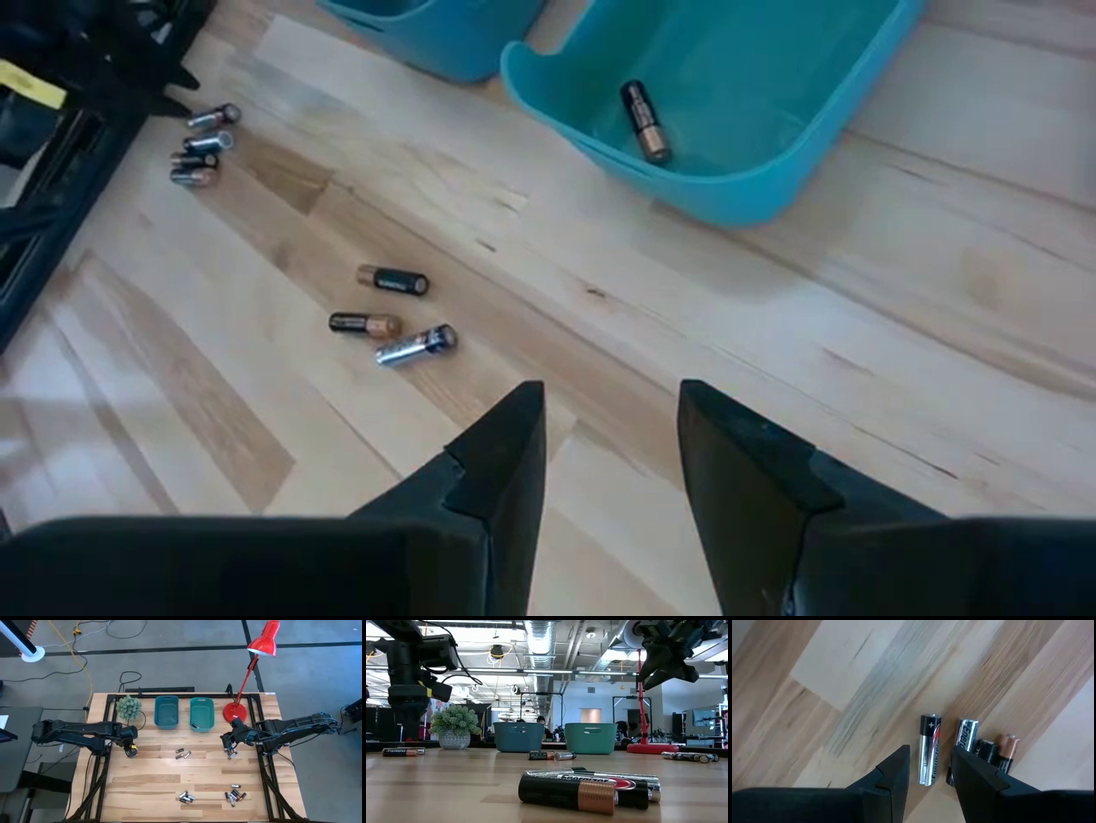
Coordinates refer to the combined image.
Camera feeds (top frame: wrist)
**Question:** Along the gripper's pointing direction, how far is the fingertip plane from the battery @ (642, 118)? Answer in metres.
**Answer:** 0.22m

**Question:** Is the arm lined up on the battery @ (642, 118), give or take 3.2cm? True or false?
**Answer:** false

